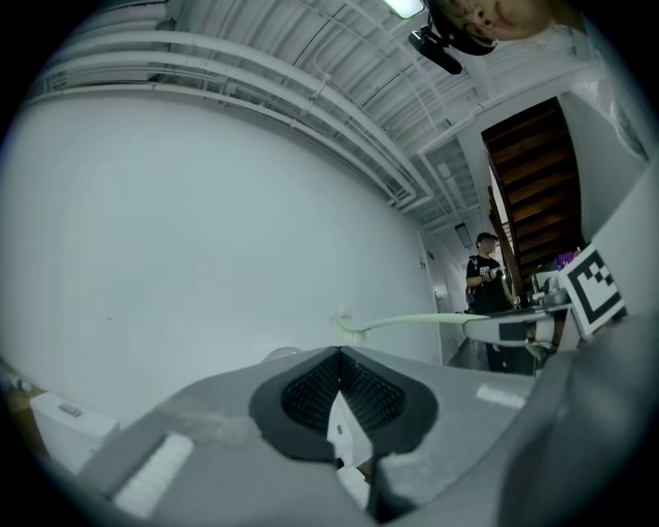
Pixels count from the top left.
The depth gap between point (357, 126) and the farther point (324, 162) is 23 cm.
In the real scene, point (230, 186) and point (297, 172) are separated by 51 cm, point to point.
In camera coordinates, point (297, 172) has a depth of 101 cm.
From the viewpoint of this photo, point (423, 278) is 186 cm away.
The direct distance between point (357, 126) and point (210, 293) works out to 158 cm.
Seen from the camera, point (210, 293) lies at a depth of 50 cm.
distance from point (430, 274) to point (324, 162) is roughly 207 cm
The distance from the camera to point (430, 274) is 211 cm.
